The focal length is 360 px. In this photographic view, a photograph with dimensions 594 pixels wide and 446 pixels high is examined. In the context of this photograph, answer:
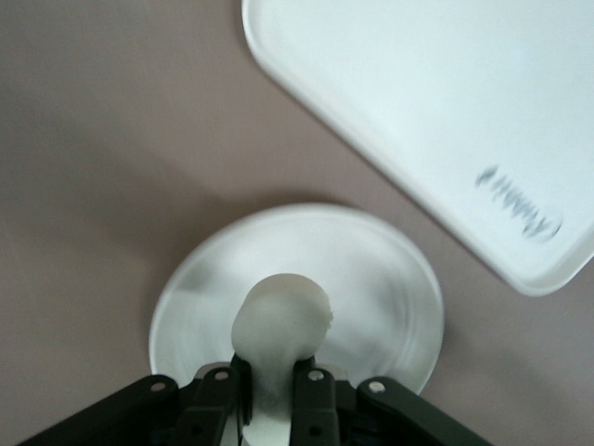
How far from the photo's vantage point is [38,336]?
23.6cm

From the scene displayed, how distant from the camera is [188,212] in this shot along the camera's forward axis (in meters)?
0.23

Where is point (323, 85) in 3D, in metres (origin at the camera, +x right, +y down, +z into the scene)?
(0.014, -0.085, 0.217)

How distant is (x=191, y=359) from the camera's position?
0.24 m

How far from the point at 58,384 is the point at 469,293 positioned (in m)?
0.31

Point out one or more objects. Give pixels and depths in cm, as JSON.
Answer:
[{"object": "plate", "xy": [371, 279], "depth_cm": 25.5}, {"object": "pale bun", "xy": [283, 311], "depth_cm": 12.3}]

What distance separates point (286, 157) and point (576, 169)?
21.6cm

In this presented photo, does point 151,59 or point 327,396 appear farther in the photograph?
point 151,59

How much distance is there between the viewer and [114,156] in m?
0.21

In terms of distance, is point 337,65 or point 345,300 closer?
point 337,65

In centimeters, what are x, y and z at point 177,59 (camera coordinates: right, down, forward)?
(-6.9, -9.5, 20.2)

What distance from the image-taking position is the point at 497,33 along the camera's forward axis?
225 millimetres

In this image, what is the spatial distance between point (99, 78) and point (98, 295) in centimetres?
13.5

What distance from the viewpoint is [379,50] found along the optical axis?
216 millimetres

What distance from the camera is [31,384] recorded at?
0.24 m

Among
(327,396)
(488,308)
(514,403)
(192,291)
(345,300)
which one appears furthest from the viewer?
(514,403)

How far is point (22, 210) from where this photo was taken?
0.21 m

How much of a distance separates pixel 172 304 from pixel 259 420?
12.1cm
